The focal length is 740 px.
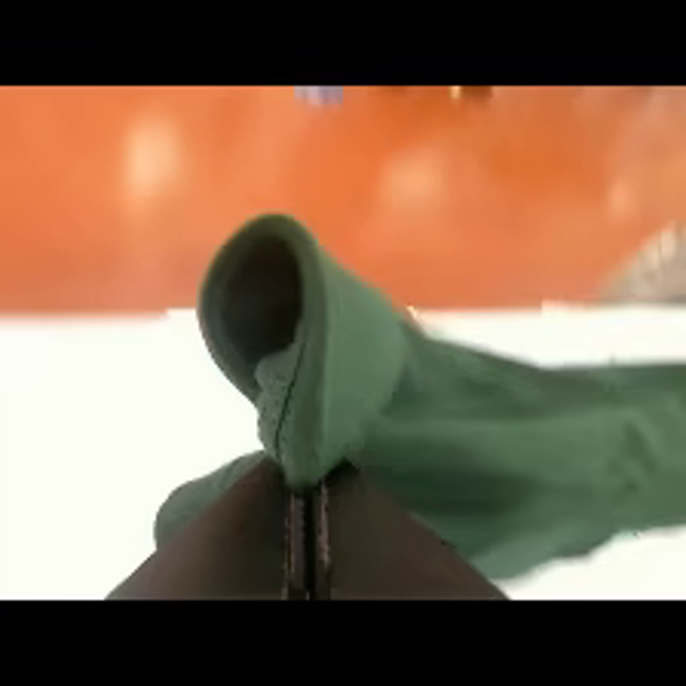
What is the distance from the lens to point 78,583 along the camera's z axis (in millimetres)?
619

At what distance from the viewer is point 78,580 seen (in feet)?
2.03
